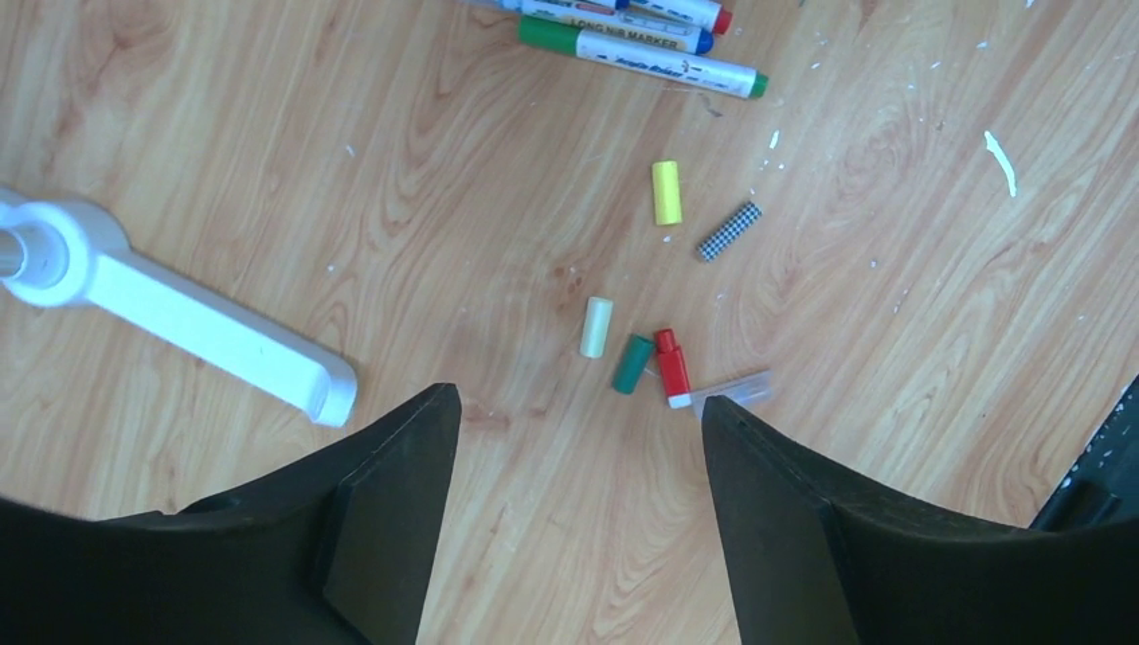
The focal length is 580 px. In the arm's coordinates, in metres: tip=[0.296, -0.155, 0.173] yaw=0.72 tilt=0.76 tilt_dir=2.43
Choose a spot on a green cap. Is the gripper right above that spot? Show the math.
Green cap: pixel (642, 348)
Going straight down, the gripper lands at: (621, 326)
Error right in the image ≈ 0.012 m
Error up in the image ≈ -0.011 m
Image right, in the arm's axes = (cos(yaw), sin(yaw)) = (cos(0.72), sin(0.72)) = (0.752, 0.659)
Image up, in the arm's axes = (-sin(yaw), cos(yaw)) = (-0.659, 0.752)
Move = error right × image right + error up × image up = 0.012 × (0.752, 0.659) + (-0.011) × (-0.659, 0.752) = (0.016, 0.000) m
Goal = tip + move = (0.296, -0.155) + (0.016, 0.000) = (0.312, -0.155) m
Length of the move = √(0.016² + 0.000²) = 0.016 m
Lined up (within 0.02 m)? 0.016 < 0.02, so yes
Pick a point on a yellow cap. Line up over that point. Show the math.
Yellow cap: pixel (666, 174)
Going straight down, the gripper lands at: (621, 326)
Error right in the image ≈ 0.022 m
Error up in the image ≈ 0.077 m
Image right, in the arm's axes = (cos(yaw), sin(yaw)) = (cos(0.72), sin(0.72)) = (0.752, 0.659)
Image up, in the arm's axes = (-sin(yaw), cos(yaw)) = (-0.659, 0.752)
Move = error right × image right + error up × image up = 0.022 × (0.752, 0.659) + 0.077 × (-0.659, 0.752) = (-0.034, 0.072) m
Goal = tip + move = (0.296, -0.155) + (-0.034, 0.072) = (0.262, -0.083) m
Length of the move = √((-0.034)² + 0.072²) = 0.080 m
Lined up already (within 0.02 m)? 0.080 ≥ 0.02, so no
